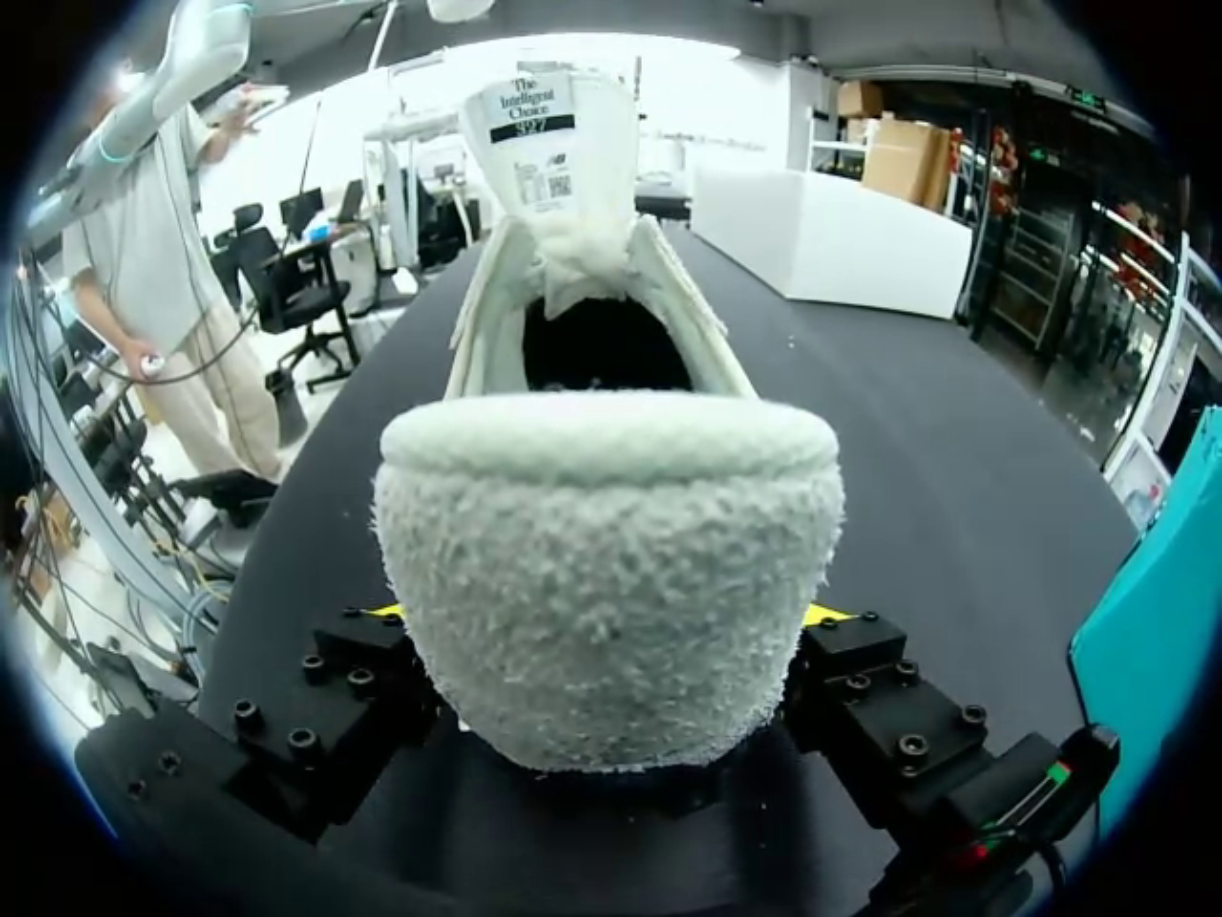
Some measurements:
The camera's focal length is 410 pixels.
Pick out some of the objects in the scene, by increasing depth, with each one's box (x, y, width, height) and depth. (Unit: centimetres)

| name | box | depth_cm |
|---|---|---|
| white box | [691, 168, 281, 151] | 33.7 |
| black computer monitor | [336, 180, 29, 44] | 142.7 |
| white box | [330, 229, 48, 86] | 188.9 |

